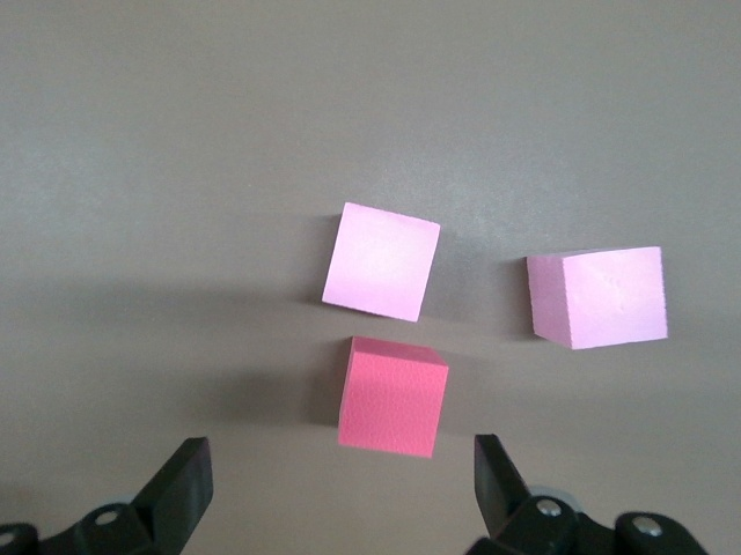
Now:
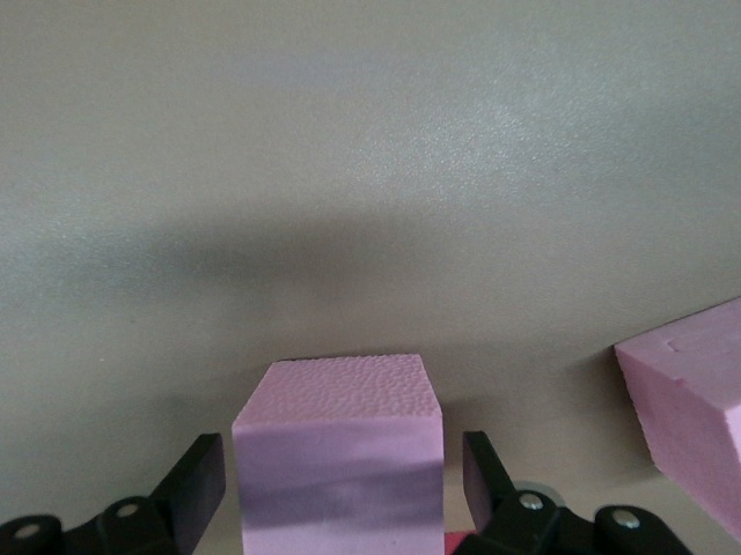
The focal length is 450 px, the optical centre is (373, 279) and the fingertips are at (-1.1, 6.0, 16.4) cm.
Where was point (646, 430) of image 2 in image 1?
[534, 315]
